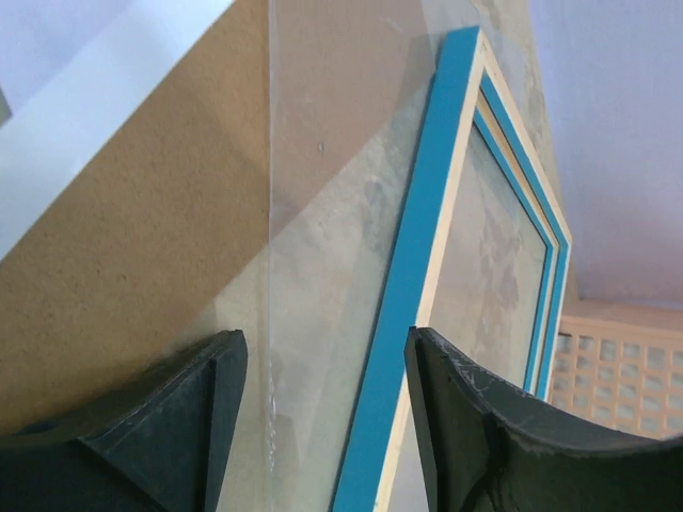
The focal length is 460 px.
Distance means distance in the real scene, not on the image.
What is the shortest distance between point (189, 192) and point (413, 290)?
118 mm

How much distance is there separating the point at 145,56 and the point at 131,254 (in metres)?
0.052

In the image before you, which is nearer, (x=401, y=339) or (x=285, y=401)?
(x=285, y=401)

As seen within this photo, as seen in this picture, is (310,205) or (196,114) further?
(310,205)

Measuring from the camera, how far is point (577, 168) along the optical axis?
0.529 m

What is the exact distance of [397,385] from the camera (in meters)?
0.206

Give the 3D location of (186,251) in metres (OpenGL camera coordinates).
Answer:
(-0.045, 0.001, -0.135)

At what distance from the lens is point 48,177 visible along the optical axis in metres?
0.104

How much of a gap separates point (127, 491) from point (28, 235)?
0.203 ft

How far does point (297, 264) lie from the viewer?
0.578 ft

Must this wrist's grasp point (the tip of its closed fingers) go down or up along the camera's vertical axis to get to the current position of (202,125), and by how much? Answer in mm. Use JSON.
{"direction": "up", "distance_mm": 65}

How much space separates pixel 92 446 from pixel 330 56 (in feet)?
0.526

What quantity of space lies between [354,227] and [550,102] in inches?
14.60

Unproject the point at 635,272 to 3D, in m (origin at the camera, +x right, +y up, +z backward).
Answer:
(0.421, -0.024, -0.642)

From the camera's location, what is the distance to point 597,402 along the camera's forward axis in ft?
1.529

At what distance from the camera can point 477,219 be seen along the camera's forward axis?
0.324 m

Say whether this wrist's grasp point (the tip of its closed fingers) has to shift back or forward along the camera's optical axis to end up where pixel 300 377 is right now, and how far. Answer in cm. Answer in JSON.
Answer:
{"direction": "forward", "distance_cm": 3.4}

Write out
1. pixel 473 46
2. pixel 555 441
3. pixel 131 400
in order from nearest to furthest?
pixel 555 441, pixel 131 400, pixel 473 46

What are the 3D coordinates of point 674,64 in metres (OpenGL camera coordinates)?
(0.296, 0.170, -0.398)

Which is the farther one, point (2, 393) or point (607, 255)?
point (607, 255)

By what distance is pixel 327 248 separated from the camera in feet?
0.623

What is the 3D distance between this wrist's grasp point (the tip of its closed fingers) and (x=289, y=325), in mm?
30

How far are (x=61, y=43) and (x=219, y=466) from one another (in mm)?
110

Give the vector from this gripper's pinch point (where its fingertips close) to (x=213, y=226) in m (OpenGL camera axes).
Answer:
(-0.034, 0.035, 0.006)

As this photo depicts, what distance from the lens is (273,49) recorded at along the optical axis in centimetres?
15.5

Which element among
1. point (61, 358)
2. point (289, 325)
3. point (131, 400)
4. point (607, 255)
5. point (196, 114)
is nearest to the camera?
point (131, 400)

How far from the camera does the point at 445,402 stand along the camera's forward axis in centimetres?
10.5
